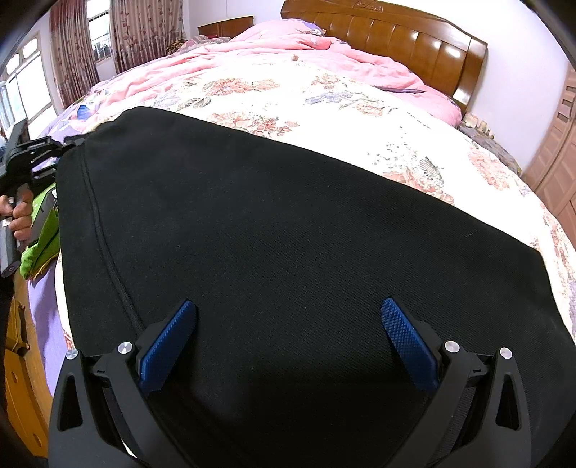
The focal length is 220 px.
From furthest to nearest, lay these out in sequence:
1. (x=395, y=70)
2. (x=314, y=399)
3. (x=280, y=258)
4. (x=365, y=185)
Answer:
1. (x=395, y=70)
2. (x=365, y=185)
3. (x=280, y=258)
4. (x=314, y=399)

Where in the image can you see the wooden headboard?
[396,40]

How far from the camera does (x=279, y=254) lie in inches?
4.92

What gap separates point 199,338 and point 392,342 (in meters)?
0.098

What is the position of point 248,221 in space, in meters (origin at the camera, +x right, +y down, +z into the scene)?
(-0.026, -0.011, 0.138)

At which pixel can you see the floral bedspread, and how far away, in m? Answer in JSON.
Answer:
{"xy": [324, 104], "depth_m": 0.284}

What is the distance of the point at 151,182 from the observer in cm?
16.4

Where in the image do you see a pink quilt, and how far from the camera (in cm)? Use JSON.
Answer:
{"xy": [223, 61], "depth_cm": 67.0}

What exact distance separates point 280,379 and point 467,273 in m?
0.129

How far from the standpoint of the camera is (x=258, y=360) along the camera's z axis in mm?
94

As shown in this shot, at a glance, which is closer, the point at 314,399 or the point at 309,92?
the point at 314,399

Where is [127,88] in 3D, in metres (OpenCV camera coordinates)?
(-0.564, -0.522, 0.482)

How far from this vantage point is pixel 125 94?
48.3 cm

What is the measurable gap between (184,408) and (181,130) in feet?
0.820

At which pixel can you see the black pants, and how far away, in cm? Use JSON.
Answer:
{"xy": [288, 252], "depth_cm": 12.5}

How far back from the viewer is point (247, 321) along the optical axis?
105mm

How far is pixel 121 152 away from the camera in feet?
0.621

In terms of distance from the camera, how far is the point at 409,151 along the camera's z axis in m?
0.218

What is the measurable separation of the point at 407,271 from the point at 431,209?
0.054 metres

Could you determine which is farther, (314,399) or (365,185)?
(365,185)

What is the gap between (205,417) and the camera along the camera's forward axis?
76 millimetres
